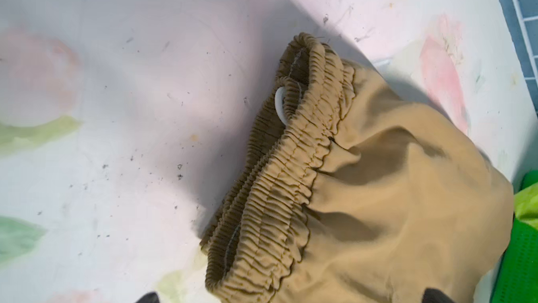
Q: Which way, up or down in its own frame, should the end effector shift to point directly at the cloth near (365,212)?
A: down
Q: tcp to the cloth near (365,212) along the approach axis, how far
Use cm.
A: 10.3 cm
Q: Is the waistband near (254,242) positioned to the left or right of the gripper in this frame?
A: left
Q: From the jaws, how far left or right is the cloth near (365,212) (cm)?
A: 6.0 cm to the right
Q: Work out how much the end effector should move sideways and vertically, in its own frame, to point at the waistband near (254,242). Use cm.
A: 2.0 cm to the left, 2.7 cm down
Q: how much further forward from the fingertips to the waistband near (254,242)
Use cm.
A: 5.2 cm
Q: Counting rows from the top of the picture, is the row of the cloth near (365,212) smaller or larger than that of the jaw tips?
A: smaller
